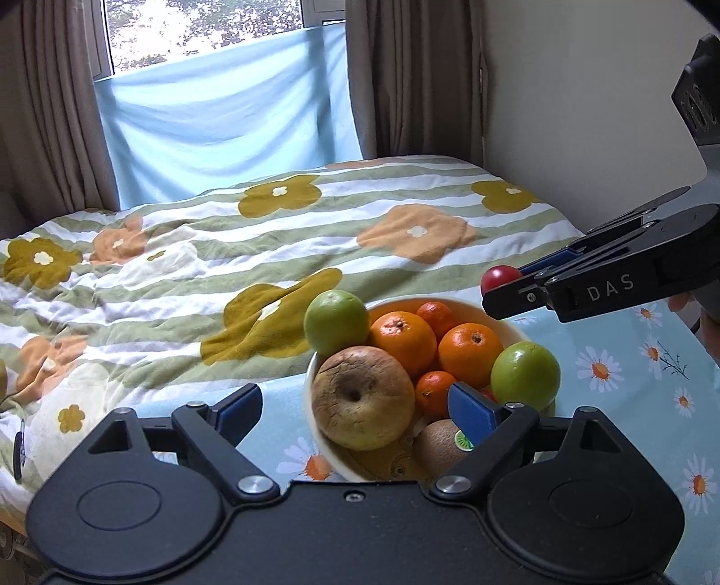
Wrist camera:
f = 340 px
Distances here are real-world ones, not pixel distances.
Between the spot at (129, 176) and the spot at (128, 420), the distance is 159.8 cm.
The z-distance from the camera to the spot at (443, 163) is 117.6 cm.
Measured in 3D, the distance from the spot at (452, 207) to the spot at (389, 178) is 25.3 cm.
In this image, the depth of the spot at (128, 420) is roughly 8.2 cm.
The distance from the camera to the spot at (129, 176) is 118.5 cm.
